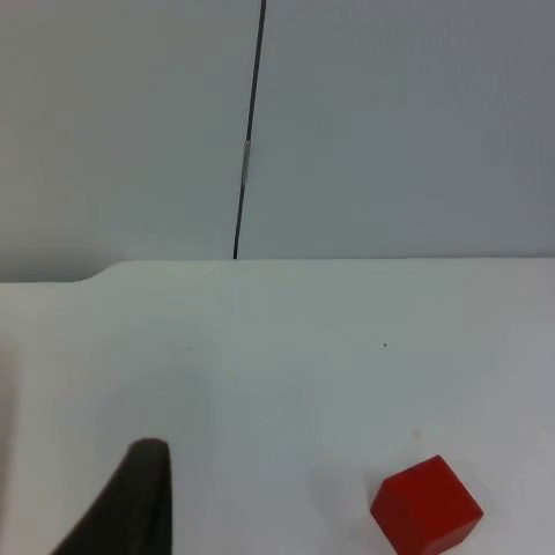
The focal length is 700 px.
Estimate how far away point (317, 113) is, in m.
0.570
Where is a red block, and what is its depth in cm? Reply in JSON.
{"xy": [426, 504], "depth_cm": 47.6}
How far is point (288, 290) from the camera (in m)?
0.676
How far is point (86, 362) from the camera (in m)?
0.606
